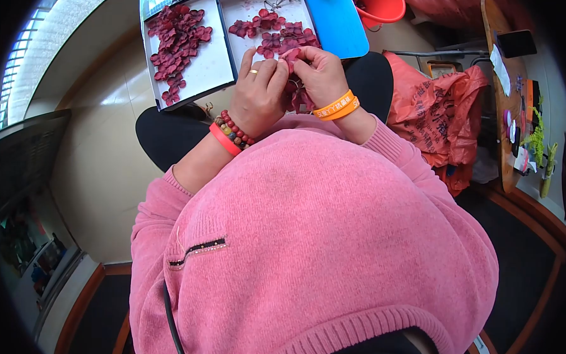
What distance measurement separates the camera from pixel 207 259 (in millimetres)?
123

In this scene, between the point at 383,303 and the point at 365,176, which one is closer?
the point at 383,303

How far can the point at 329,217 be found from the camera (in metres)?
0.140

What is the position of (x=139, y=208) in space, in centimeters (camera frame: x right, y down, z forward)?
(-22.8, 5.0, 24.3)

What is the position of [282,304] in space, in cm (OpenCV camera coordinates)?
(0.0, 8.5, 10.9)

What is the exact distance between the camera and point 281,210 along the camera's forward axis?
5.94 inches

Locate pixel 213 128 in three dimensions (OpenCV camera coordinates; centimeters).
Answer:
(-10.1, -7.0, 26.4)

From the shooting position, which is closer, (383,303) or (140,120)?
(383,303)

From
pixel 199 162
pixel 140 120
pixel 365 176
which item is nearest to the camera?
pixel 365 176

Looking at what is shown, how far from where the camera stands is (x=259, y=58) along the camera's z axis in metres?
0.399

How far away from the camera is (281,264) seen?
5.17 inches

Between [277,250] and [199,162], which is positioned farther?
[199,162]

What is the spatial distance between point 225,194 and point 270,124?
0.146 m

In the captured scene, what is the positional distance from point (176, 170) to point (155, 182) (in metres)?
0.039

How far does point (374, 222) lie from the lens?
5.29 inches

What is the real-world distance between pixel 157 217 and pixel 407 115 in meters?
0.754

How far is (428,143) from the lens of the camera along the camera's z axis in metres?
0.603

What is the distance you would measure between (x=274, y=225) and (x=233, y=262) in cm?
4.2

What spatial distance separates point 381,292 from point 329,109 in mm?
206

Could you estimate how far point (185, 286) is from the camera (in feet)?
0.367

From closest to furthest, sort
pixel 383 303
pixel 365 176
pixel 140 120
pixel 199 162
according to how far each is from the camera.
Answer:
1. pixel 383 303
2. pixel 365 176
3. pixel 199 162
4. pixel 140 120

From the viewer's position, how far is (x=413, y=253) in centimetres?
11.4

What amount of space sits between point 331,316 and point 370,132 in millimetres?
222
